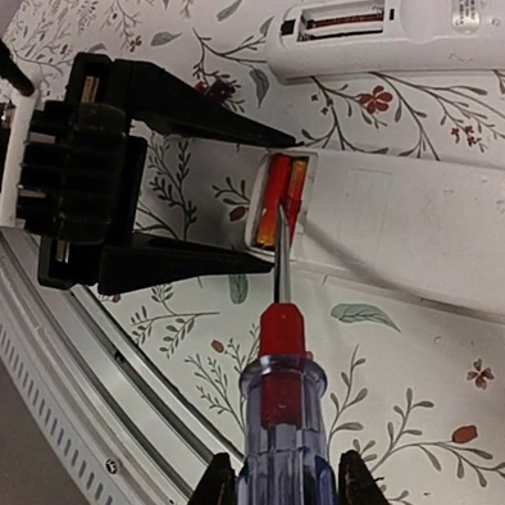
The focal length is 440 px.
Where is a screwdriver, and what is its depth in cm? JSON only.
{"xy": [286, 485], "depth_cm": 7.7}
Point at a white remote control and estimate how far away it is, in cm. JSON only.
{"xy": [486, 24], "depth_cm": 15.6}
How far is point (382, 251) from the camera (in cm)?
16.9
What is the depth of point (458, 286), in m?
0.153
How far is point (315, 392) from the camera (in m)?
0.107
